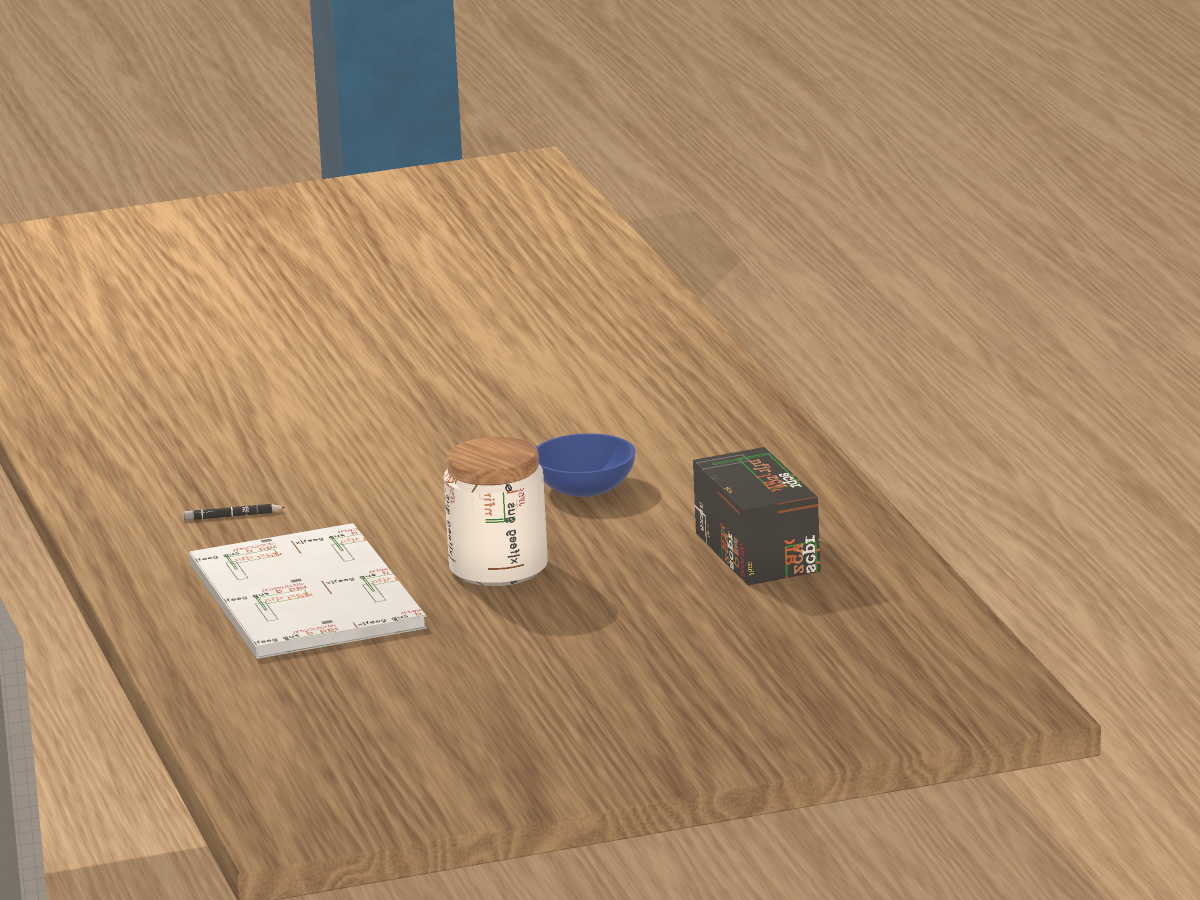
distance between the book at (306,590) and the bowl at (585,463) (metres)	0.37
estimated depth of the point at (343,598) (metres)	4.79
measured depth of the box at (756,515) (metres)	4.79
